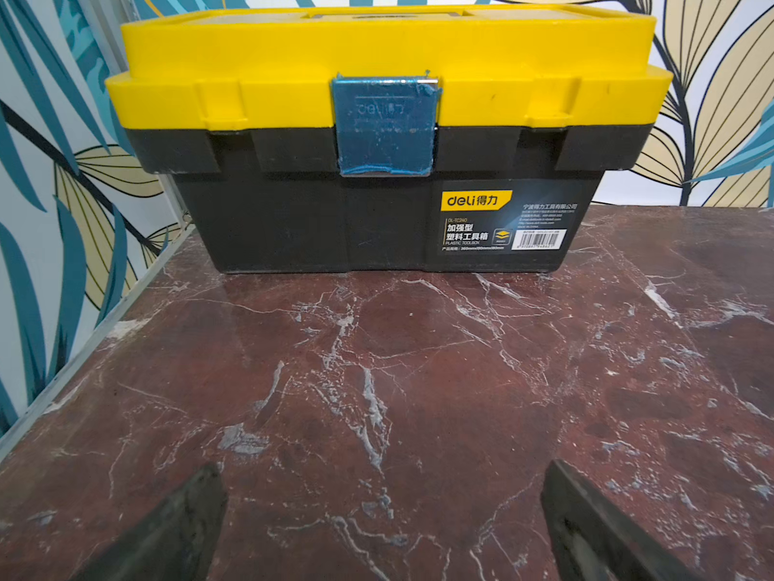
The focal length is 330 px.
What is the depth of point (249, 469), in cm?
19.0
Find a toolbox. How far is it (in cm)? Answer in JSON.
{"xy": [416, 138], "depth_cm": 21.2}
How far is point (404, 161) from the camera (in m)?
0.22
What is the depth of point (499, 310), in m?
0.28
